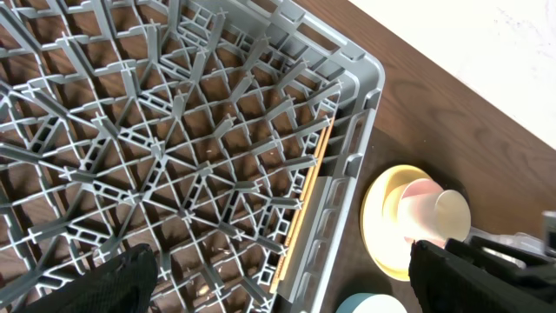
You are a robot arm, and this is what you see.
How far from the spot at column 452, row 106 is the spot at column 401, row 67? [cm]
Close to 14.5 cm.
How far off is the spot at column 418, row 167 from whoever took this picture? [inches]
It's about 20.2 in away.
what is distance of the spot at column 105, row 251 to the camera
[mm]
That's 300 mm.
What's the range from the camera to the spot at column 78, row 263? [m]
Around 0.295 m.
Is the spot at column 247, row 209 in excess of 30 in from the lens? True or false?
False.
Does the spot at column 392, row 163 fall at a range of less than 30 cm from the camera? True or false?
False.
